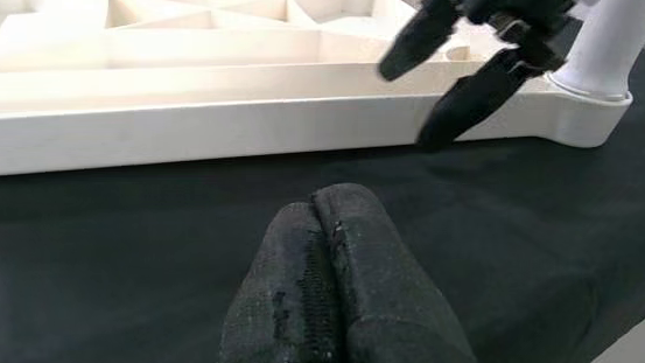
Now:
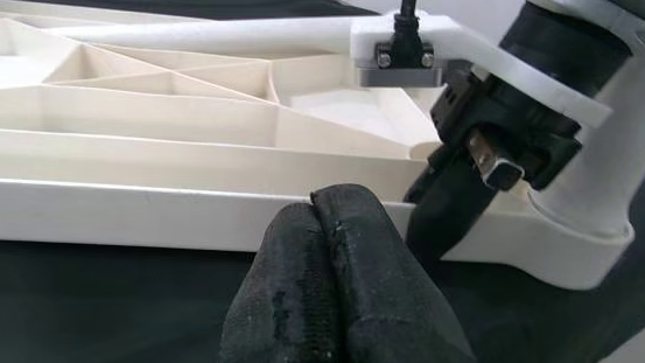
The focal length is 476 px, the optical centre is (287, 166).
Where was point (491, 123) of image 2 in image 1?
moved
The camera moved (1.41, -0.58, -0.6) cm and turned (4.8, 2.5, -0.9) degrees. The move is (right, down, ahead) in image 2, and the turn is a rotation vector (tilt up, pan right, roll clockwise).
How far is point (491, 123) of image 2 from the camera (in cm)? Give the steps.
In image 1: it moved, so can't triangulate
Depth ≈ 20.9 cm
